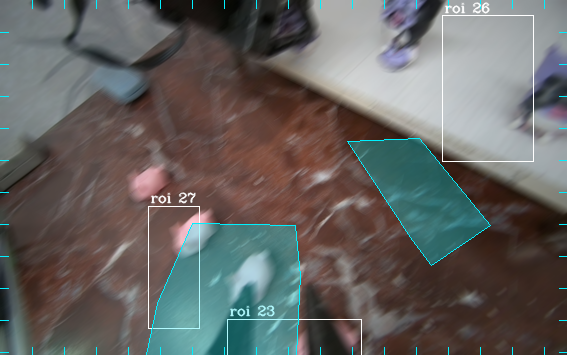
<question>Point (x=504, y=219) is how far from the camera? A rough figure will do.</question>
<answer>~7 inches</answer>
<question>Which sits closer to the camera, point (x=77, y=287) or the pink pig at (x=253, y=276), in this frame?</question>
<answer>the pink pig at (x=253, y=276)</answer>
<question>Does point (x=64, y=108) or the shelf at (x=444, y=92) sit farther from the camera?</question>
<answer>point (x=64, y=108)</answer>
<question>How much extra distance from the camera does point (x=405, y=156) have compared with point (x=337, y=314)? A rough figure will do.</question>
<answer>~2 inches</answer>
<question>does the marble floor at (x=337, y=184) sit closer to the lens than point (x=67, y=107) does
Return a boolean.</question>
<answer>true</answer>
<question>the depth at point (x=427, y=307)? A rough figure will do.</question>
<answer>~6 inches</answer>
